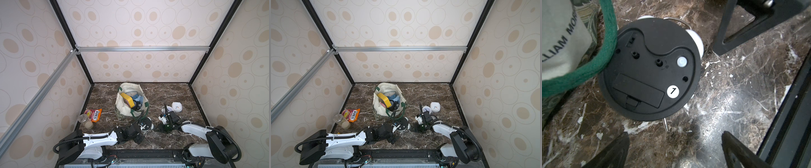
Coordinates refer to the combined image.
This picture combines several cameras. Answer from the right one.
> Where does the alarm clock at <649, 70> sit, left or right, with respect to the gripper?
Left.
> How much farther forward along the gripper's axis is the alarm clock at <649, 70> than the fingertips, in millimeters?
About 40 mm.
